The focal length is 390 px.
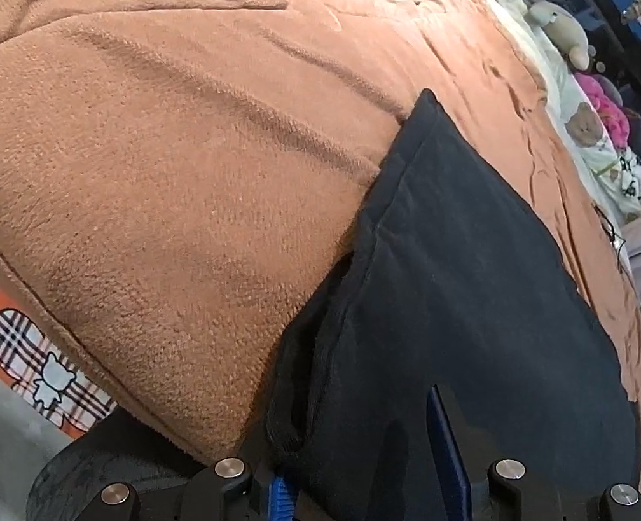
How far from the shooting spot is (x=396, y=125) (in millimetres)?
258

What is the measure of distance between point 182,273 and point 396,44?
34.5 cm

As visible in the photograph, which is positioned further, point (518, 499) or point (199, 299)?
point (199, 299)

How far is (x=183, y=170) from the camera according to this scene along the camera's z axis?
0.403ft

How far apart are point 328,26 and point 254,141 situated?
0.560 feet

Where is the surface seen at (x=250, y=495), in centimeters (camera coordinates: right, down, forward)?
(-1.6, 4.8, 7.0)

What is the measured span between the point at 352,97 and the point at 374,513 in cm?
21.8

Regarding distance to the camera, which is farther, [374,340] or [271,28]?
[271,28]

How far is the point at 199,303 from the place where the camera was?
0.110 metres

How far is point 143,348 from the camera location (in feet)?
0.315

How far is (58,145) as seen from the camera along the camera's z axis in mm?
97

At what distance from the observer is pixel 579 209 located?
27.04 inches

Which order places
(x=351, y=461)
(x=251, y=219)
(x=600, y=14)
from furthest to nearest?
(x=600, y=14), (x=251, y=219), (x=351, y=461)

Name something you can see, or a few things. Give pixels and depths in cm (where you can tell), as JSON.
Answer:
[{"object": "brown blanket", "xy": [142, 156], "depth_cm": 11.5}, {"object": "cartoon-print sheet", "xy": [41, 359]}, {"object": "dark navy garment", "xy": [480, 296]}]

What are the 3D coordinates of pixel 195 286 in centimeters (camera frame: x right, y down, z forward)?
(-3.7, 0.7, 11.1)

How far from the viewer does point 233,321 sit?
0.116 m

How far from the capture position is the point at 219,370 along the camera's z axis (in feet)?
0.348

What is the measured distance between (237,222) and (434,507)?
0.416ft
